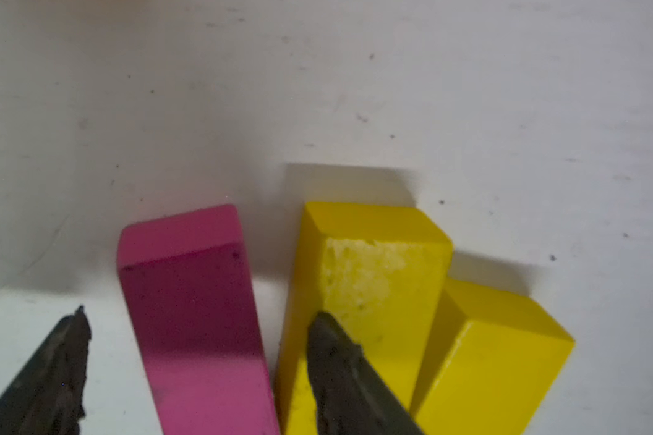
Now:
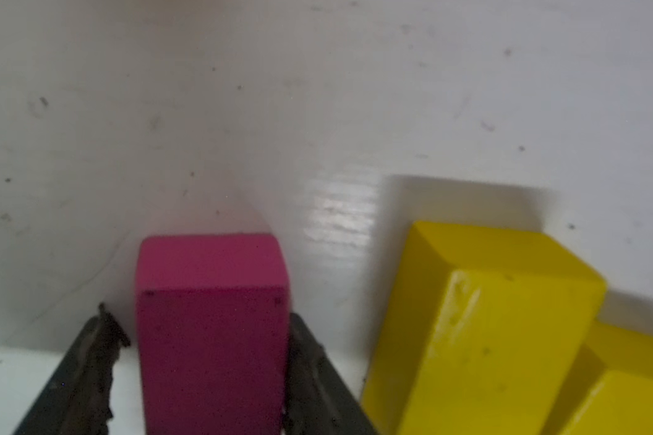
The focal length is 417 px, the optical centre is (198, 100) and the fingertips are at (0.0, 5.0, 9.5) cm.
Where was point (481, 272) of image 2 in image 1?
[348, 239]
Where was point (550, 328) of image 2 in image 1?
[413, 284]
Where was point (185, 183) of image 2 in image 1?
[111, 174]
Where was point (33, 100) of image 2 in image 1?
out of view
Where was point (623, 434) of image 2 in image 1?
[487, 375]
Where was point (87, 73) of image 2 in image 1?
[22, 83]
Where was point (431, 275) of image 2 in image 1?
[314, 244]
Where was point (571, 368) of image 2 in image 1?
[434, 319]
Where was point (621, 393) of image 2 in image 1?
[480, 339]
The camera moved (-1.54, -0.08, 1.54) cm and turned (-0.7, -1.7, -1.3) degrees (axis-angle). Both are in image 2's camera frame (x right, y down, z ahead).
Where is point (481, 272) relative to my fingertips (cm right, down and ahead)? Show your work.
Same point in image 1: (348, 239)
Lens distortion: small
Corrected for the turn = (348, 239) rotated by (0.7, 1.7, 1.3) degrees = (358, 238)
Disparity in x = 358 - 481 = -123 px
Pixels from centre = 358 - 198 = 160 px
Depth = (focal length · move right - pixels from centre · move ahead) / disparity = (417 · (-1.54) - 160 · 1.54) / (-123) = (-642.18 - 246.4) / (-123) = -888.58 / (-123) = 7.2 cm
Right of the camera ≈ 4.9 cm
Down from the camera ≈ 2.8 cm
From the fingertips = (right, down, depth) - fingertips = (4.9, 2.8, 7.2) - (0.0, 5.0, 9.5) = (4.9, -2.2, -2.3) cm
Would closing now pinch that exact spot? no
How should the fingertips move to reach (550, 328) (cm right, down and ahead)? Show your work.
Same point in image 1: (413, 284)
Lens distortion: small
Corrected for the turn = (413, 284) rotated by (0.7, 1.7, 1.3) degrees = (423, 286)
Disparity in x = 423 - 550 = -127 px
Pixels from centre = 423 - 198 = 225 px
Depth = (focal length · move right - pixels from centre · move ahead) / disparity = (417 · (-1.54) - 225 · 1.54) / (-127) = (-642.18 - 346.5) / (-127) = -988.68 / (-127) = 7.8 cm
Right of the camera ≈ 6.6 cm
Down from the camera ≈ 4.0 cm
From the fingertips = (right, down, depth) - fingertips = (6.6, 4.0, 7.8) - (0.0, 5.0, 9.5) = (6.6, -1.0, -1.7) cm
Would closing now pinch that exact spot? no
